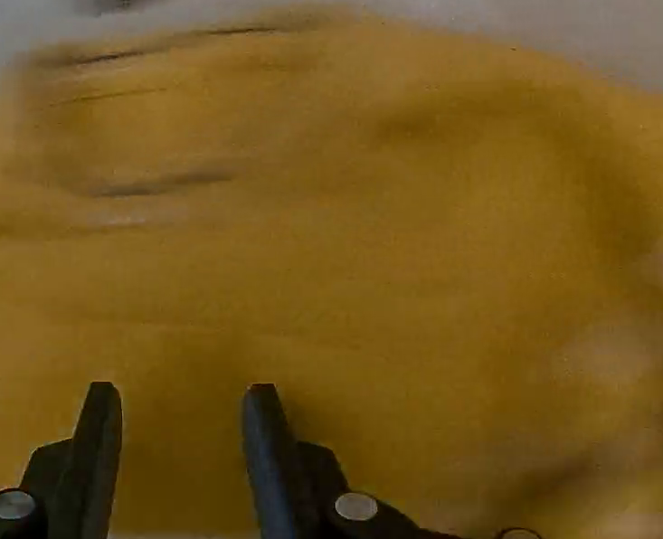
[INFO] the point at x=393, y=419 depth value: 120 mm
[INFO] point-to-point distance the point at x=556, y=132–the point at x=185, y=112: 114 mm
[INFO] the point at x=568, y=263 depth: 126 mm
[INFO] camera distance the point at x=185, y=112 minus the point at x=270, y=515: 86 mm
